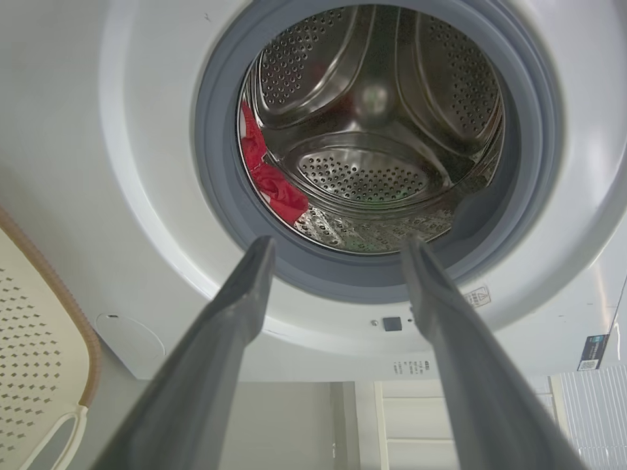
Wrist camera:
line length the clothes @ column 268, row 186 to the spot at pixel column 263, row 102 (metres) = 0.272
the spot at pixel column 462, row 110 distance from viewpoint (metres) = 0.606
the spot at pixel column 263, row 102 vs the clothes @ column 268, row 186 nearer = clothes @ column 268, row 186
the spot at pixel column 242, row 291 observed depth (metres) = 0.088
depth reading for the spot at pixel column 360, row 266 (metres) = 0.432
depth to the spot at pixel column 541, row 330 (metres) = 0.350
